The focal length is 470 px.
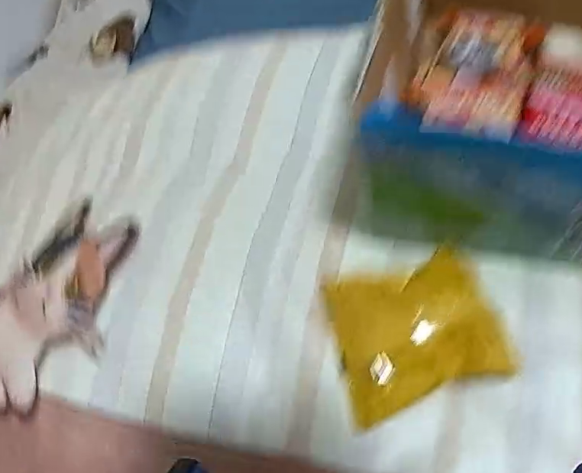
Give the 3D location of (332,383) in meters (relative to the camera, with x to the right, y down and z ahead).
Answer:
(0.021, 0.077, 0.238)

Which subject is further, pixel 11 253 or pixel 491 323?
pixel 11 253

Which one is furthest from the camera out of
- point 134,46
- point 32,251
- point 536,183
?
point 134,46

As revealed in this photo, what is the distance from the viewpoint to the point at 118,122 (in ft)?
1.22

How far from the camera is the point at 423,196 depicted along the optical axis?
213mm

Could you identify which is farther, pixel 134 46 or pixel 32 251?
pixel 134 46

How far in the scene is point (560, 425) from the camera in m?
0.20

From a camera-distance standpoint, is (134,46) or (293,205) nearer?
(293,205)

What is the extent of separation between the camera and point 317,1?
40.93 inches

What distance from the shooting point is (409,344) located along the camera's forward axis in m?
0.22

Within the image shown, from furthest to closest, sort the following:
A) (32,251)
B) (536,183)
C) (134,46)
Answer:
(134,46) > (32,251) > (536,183)

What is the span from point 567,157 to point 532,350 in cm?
11.6

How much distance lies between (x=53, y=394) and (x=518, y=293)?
11.66 inches

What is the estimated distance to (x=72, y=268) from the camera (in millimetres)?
307

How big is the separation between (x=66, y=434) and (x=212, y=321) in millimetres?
126

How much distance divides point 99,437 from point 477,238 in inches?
9.81

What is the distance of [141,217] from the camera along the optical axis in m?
0.32

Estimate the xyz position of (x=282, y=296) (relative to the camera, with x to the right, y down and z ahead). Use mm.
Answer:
(-5, 34, 266)

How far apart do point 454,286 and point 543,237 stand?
53 millimetres

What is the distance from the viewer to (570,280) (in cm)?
23.3

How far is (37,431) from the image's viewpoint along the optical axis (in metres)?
0.27

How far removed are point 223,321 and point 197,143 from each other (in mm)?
141

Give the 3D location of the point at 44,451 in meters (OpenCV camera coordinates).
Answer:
(-0.172, 0.130, 0.260)
